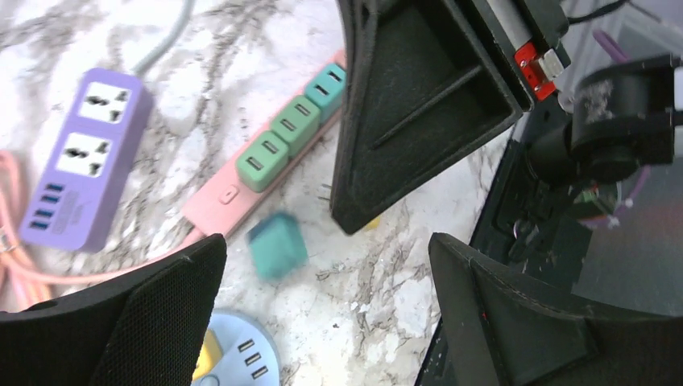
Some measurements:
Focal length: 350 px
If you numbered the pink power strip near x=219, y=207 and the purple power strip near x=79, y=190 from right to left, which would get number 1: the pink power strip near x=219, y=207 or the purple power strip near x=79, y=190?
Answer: the pink power strip
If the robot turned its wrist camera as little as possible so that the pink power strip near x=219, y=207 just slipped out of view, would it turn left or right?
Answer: right
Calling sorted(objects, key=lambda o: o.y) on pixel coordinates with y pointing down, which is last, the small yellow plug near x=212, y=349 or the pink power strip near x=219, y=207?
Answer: the small yellow plug
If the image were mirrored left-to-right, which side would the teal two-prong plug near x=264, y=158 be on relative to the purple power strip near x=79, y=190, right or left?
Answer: left
